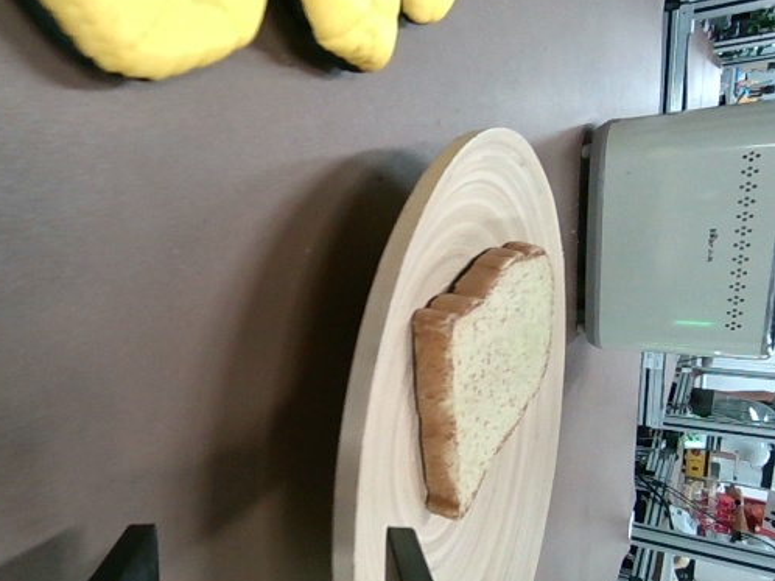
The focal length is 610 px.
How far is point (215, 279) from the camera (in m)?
0.19
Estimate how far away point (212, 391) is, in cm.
19.2
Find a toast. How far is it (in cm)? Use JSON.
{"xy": [483, 374], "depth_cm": 27.8}
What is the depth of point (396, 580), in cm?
13.7
